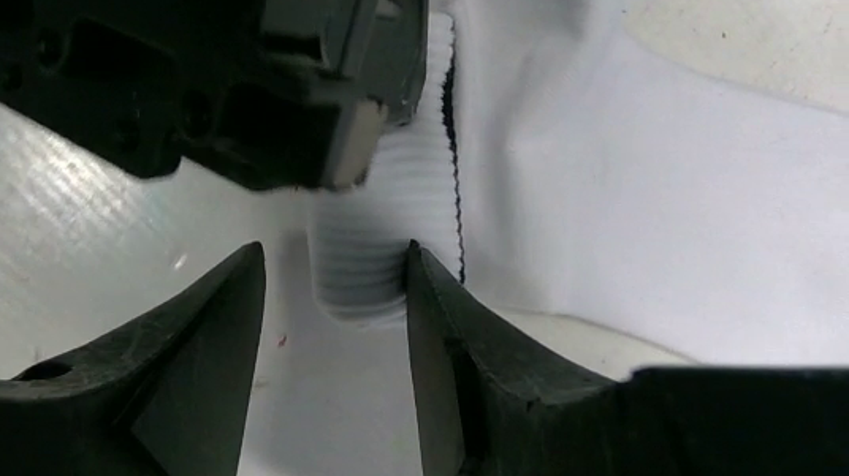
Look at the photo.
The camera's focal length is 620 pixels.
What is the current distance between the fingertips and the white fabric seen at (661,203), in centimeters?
10.0 cm
